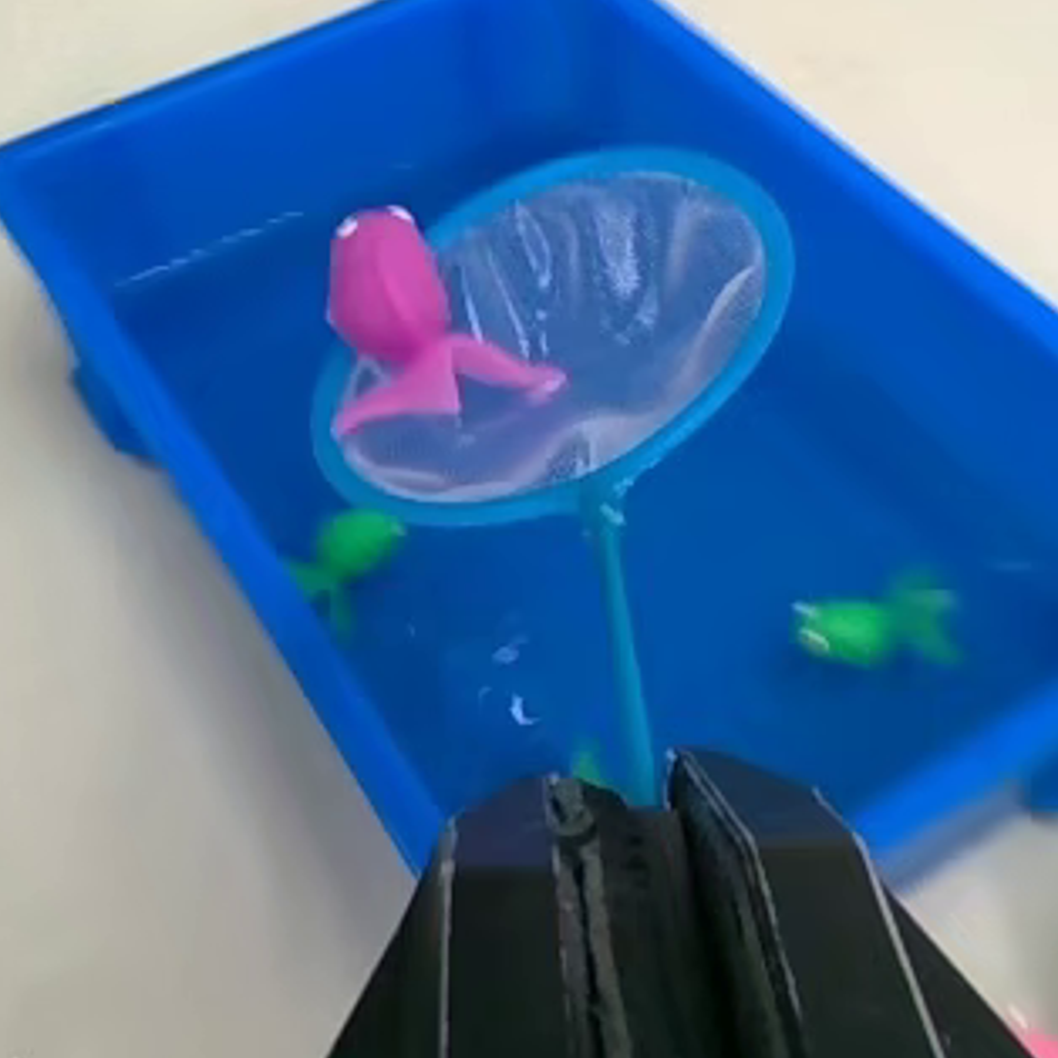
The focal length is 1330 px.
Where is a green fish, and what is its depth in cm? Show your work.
Pixel: (850, 631)
Opposite edges: (796, 619), (948, 619)
Apparent span = 948 − 796 = 152 px
True span ≈ 3.7 cm
Depth = focal length × true span ÷ apparent span = 1330 × 3.7 ÷ 152 = 32.4 cm
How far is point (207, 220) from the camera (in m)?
0.41
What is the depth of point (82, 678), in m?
0.36
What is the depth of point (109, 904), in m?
0.32
